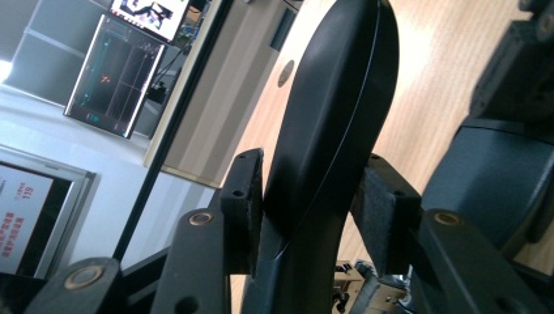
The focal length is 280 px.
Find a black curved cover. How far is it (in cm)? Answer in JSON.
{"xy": [345, 80], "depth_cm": 7.6}
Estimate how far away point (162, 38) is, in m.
1.715
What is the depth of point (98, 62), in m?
1.637
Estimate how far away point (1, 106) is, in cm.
132.6
